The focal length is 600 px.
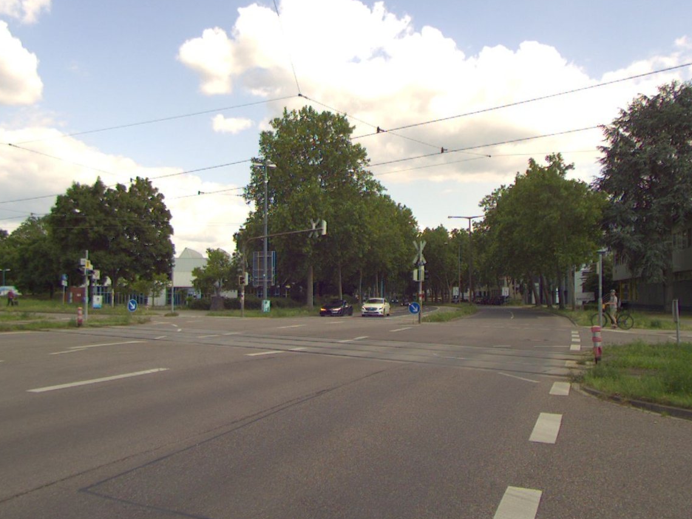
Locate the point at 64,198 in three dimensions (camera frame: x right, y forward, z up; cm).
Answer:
(-2671, 5521, 562)

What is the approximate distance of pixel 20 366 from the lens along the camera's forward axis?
1024 centimetres

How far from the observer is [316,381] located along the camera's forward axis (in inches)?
360

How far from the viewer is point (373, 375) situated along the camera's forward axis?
32.4 ft

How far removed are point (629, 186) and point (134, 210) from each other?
143 ft

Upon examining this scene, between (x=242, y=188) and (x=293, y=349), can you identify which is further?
(x=242, y=188)

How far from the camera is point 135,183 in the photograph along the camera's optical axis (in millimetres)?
59948

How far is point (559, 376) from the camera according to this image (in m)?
10.3

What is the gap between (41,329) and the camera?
2066 cm

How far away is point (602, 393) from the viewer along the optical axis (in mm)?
8490

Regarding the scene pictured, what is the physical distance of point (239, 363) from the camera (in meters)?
11.0

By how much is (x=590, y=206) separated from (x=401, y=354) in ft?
124

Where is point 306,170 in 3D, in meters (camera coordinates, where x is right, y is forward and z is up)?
(-3.60, 53.53, 7.65)

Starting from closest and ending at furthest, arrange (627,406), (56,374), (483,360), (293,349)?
(627,406), (56,374), (483,360), (293,349)

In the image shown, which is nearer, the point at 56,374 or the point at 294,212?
the point at 56,374

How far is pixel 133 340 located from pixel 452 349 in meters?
8.45

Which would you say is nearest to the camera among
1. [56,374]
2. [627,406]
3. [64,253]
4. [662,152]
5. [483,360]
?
[627,406]

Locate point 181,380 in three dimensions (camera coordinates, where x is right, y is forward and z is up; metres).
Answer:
(-2.56, 9.07, -1.80)

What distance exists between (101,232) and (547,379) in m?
52.3

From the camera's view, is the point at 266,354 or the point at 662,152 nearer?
the point at 266,354

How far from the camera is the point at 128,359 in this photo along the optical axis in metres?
11.6

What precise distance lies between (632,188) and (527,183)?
8439 mm

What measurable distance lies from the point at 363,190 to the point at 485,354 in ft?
142
